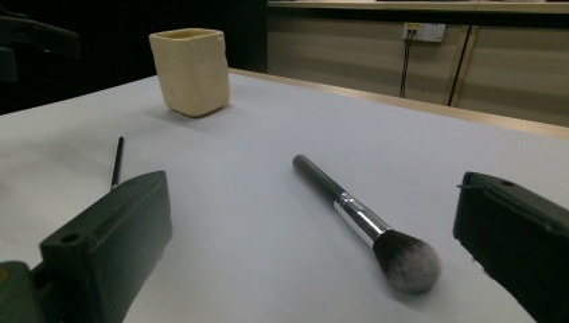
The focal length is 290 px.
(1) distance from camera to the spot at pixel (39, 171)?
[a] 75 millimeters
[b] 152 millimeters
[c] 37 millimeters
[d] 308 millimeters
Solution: [d] 308 millimeters
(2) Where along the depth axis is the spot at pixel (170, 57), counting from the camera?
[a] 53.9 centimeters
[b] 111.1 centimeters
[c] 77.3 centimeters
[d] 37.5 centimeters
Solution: [d] 37.5 centimeters
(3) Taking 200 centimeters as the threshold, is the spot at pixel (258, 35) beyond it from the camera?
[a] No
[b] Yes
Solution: [a] No
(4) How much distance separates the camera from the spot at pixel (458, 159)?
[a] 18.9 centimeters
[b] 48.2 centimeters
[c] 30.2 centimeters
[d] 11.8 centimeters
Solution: [c] 30.2 centimeters
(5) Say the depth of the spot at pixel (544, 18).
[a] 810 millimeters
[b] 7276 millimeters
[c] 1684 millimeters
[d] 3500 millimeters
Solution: [a] 810 millimeters
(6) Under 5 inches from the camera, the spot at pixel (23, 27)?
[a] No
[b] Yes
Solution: [a] No
